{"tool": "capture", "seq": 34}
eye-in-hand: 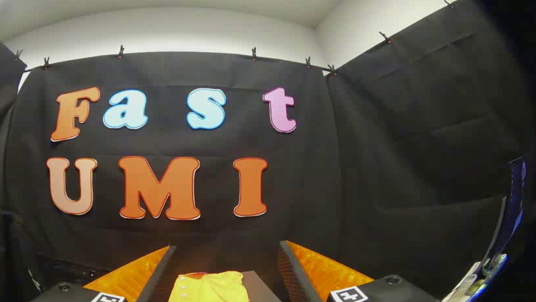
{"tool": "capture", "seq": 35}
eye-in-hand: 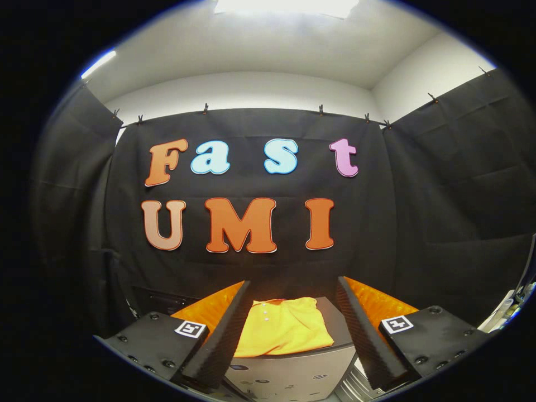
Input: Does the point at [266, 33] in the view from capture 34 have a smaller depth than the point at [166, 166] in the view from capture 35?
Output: no
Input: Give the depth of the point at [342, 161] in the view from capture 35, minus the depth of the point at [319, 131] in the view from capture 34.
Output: -0.19 m
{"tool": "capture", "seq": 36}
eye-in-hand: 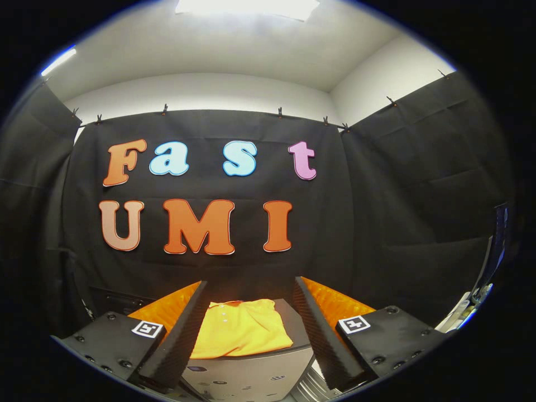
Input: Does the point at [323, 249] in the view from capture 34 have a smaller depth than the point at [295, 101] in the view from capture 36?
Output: yes
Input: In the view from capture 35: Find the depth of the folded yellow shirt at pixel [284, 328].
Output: about 0.35 m
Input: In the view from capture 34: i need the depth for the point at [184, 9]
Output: about 1.62 m
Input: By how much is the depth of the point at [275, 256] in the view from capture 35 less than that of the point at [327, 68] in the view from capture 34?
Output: 0.50 m
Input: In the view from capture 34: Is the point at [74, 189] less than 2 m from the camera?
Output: yes
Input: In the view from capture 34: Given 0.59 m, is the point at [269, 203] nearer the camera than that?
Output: no
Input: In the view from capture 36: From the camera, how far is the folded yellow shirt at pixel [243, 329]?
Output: about 0.35 m
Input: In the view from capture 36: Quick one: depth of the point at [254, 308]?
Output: about 0.47 m
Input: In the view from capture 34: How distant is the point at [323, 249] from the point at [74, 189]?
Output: about 1.39 m
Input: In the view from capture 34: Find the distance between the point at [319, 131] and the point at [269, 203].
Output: about 0.57 m
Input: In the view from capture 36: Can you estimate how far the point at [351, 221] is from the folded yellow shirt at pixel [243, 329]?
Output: about 1.03 m
